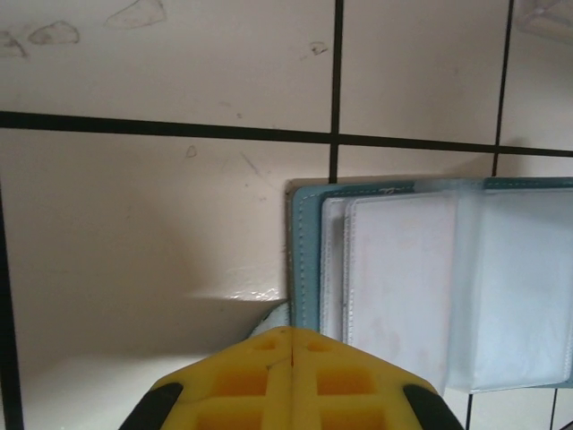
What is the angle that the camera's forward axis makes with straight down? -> around 30 deg
